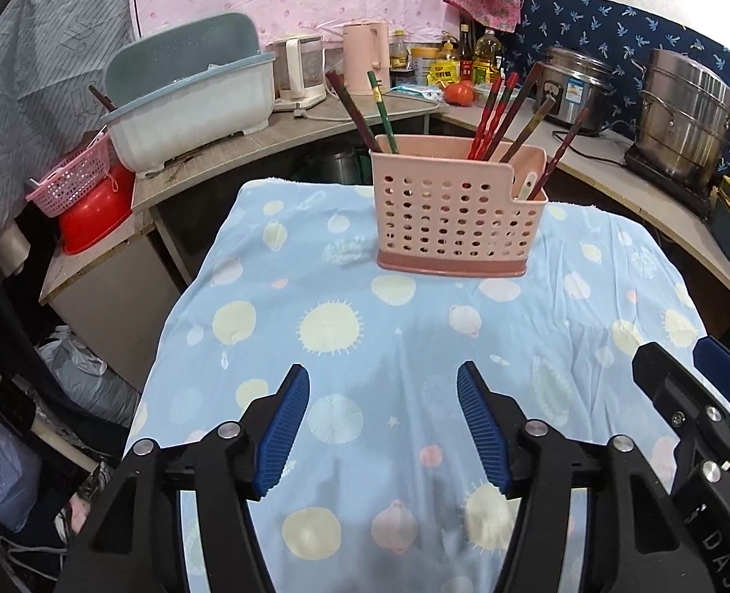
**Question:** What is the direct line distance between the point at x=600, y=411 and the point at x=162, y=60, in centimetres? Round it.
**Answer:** Just about 103 cm.

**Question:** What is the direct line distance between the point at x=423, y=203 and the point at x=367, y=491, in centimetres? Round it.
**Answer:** Just about 27 cm.

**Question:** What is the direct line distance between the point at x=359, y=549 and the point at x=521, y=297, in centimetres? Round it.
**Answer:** Just about 30 cm.

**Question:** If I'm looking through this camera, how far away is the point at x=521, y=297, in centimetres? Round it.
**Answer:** Approximately 32 cm.

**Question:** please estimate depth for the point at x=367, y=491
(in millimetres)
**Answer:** It's roughly 210 mm from the lens.

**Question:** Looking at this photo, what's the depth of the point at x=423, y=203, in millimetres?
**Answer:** The camera is 299 mm from the point at x=423, y=203.

